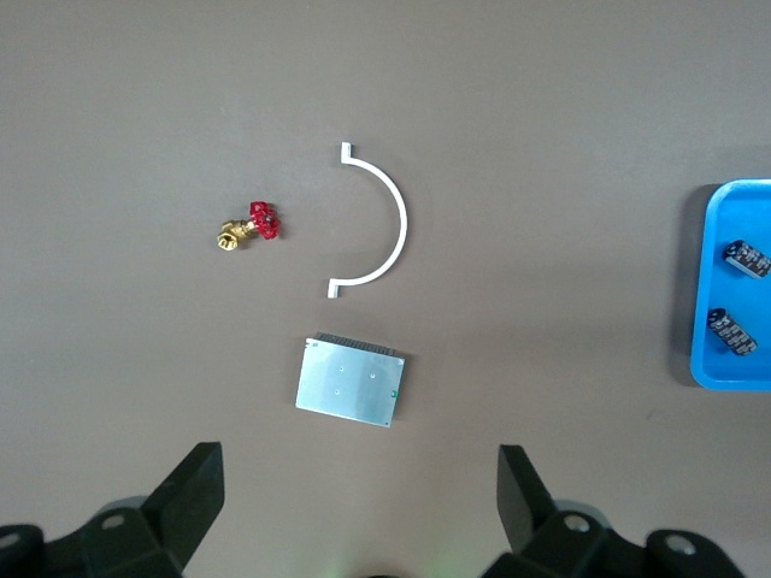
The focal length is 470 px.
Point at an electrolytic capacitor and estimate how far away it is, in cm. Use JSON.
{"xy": [721, 322], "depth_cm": 57.6}
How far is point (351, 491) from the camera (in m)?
0.68
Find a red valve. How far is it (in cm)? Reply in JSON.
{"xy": [266, 222], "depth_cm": 58.3}
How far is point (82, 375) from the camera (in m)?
0.67
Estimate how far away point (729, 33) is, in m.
0.55
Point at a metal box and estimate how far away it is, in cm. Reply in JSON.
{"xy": [349, 376], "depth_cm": 61.2}
